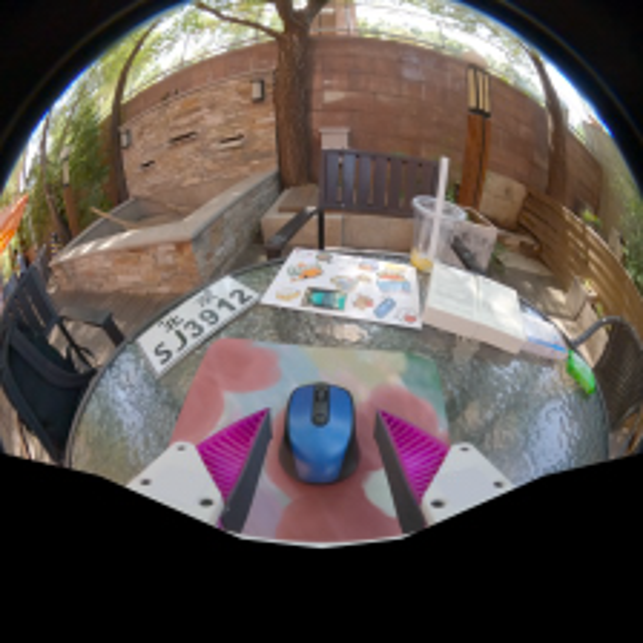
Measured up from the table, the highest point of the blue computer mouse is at 0.038 m.
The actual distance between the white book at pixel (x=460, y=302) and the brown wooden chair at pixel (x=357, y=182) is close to 0.801 m.
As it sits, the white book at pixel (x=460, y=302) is 0.028 m tall.
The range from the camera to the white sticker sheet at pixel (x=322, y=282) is 0.361 m.
